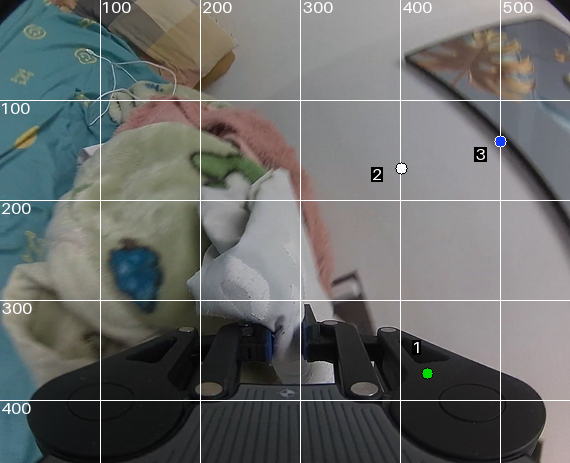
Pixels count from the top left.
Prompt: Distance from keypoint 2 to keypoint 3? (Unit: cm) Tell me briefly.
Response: Around 30.3 cm, point to point.

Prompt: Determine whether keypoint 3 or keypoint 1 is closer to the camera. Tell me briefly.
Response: Keypoint 1, I think.

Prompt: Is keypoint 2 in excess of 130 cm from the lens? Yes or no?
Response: No.

